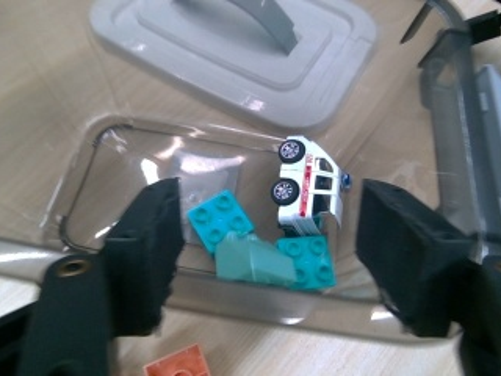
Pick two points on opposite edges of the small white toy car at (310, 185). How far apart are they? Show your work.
Physical size: about 5.7 cm
Edges: (302, 235), (318, 145)
Size in pixels = sqrt((318 - 302)^2 + (235 - 145)^2) = 91 px
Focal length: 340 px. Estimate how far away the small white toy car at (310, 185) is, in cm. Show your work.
Depth = focal length * physical size / size in pixels = 340 * 5.7 / 91 = 21.3 cm
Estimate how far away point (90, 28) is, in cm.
30.8
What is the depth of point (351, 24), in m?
0.318
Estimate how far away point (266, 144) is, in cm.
26.7
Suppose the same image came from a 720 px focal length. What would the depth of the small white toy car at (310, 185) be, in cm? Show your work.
Depth = focal length * physical size / size in pixels = 720 * 5.7 / 91 = 45.1 cm
